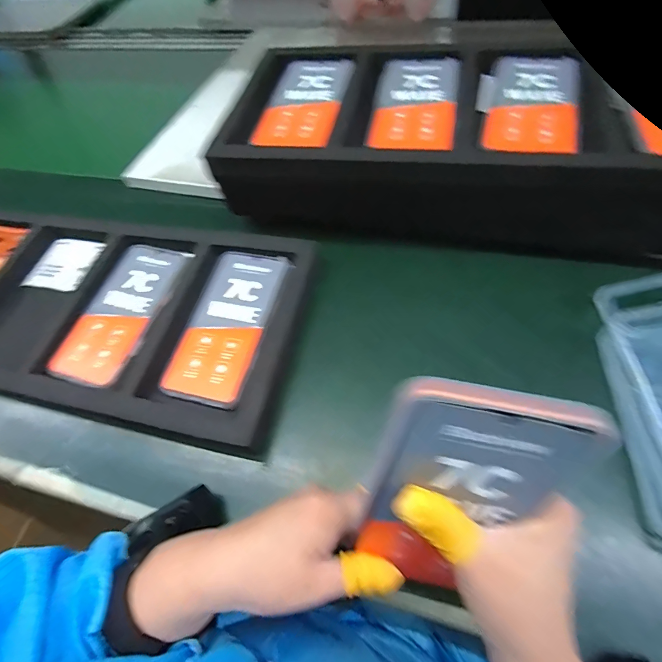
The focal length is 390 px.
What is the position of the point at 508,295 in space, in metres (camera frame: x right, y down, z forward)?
(0.181, -0.036, 0.395)

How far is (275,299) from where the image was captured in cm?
38.5

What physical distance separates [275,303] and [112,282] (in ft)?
0.63

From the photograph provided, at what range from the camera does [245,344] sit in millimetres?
367

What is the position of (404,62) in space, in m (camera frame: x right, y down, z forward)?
(0.081, -0.299, 0.431)

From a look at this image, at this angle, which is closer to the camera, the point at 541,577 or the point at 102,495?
the point at 541,577

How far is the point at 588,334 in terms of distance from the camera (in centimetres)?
35.8

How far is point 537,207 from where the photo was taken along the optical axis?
14.17 inches

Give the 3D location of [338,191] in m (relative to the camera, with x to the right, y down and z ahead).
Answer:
(0.007, -0.136, 0.378)

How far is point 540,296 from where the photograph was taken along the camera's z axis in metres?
0.39

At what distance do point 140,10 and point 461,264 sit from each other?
125.1 centimetres

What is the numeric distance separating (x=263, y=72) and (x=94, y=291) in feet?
1.05

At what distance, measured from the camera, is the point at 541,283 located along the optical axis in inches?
15.23

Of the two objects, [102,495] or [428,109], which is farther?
[428,109]

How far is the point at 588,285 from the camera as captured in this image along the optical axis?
14.67 inches

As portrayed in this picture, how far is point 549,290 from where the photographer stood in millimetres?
383

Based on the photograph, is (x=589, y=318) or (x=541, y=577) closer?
(x=541, y=577)

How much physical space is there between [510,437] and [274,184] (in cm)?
32.9

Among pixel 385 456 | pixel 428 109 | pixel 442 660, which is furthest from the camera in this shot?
pixel 428 109

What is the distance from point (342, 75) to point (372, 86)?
1.77 inches

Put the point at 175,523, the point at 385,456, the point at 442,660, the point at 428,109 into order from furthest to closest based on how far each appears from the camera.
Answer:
1. the point at 428,109
2. the point at 442,660
3. the point at 175,523
4. the point at 385,456

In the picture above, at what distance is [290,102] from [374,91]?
0.09 meters

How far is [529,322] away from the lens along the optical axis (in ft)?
1.26
